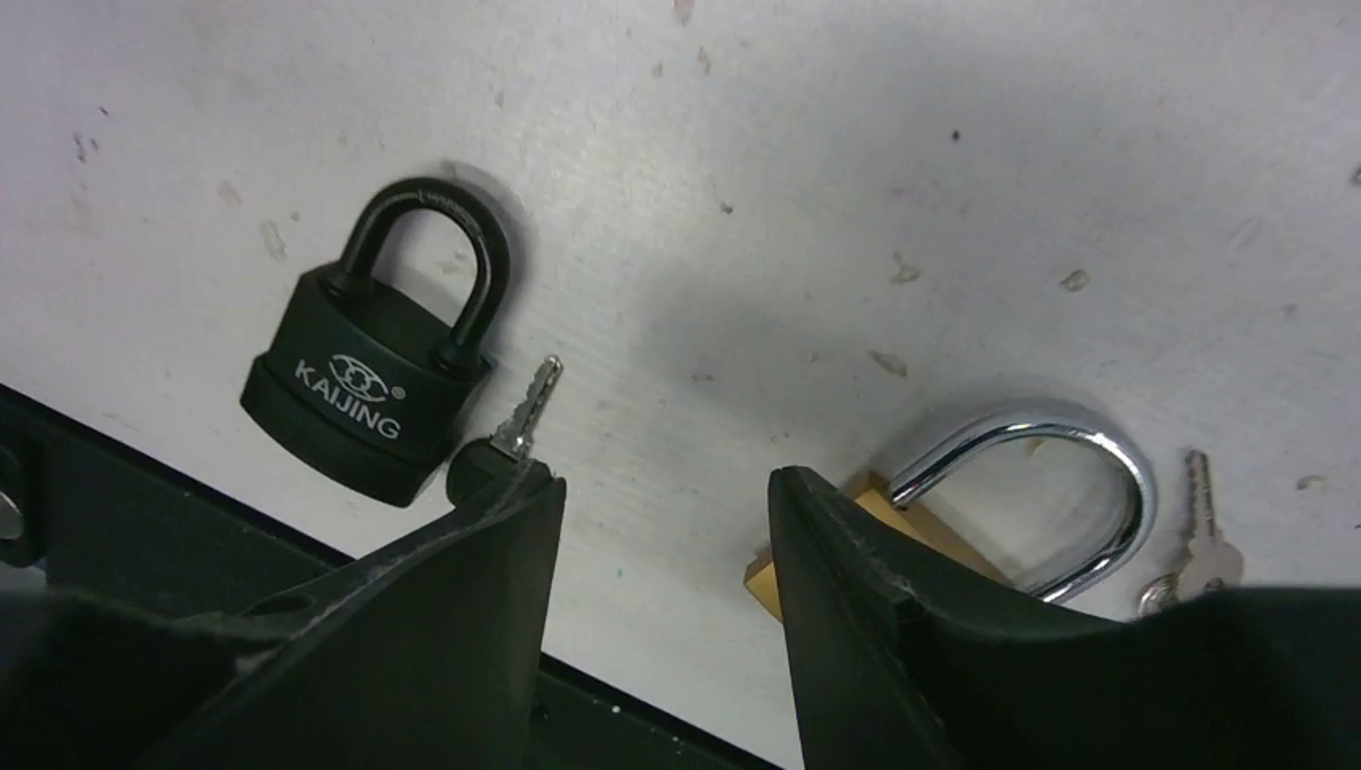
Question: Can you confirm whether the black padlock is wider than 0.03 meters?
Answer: yep

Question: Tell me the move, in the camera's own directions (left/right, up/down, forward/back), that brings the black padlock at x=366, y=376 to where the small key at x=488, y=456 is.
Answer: 0.024 meters right; 0.024 meters down; 0.030 meters forward

